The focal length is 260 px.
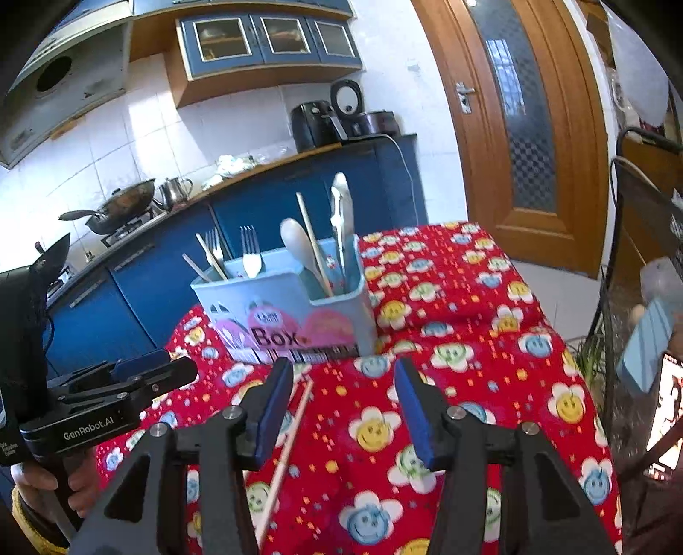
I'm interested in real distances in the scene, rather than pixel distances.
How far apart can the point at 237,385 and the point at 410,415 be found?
23.1 cm

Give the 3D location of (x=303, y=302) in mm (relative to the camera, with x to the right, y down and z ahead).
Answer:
(-35, 5, 237)

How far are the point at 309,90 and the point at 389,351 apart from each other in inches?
68.65

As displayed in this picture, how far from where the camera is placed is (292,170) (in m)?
0.883

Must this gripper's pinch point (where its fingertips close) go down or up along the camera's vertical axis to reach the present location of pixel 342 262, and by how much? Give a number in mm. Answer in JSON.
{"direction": "up", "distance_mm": 71}

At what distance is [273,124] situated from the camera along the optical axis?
48.73 inches

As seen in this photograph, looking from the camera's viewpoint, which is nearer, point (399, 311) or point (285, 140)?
point (399, 311)

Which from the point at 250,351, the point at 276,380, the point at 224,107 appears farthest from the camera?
the point at 224,107

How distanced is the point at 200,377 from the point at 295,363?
0.138 m

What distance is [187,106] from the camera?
882 millimetres

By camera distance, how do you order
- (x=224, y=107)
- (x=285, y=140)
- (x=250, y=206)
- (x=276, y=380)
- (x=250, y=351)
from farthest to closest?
(x=285, y=140) > (x=224, y=107) > (x=250, y=206) > (x=250, y=351) > (x=276, y=380)

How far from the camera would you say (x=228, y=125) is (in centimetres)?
107.0

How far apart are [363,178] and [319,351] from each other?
1.081m

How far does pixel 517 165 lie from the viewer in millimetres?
1005

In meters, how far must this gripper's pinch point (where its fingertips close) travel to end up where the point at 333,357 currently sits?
0.143

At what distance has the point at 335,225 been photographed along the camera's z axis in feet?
0.856

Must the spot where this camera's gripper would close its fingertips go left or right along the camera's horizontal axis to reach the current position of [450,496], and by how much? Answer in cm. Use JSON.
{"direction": "right", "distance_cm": 2.5}

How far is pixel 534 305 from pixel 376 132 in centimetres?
136.4

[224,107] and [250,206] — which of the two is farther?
[224,107]

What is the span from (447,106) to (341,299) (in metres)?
1.465

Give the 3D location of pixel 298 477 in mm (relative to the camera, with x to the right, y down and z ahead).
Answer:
(-33, 136, 162)

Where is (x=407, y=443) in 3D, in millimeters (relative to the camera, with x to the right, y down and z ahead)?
(48, 108, 167)

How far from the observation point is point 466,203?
136.8 centimetres

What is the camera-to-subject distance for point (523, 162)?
0.969 meters

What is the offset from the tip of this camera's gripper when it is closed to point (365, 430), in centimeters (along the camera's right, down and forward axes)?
(1.7, 6.9, 5.7)

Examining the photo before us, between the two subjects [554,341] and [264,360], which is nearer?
[554,341]

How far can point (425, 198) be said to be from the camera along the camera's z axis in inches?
60.73
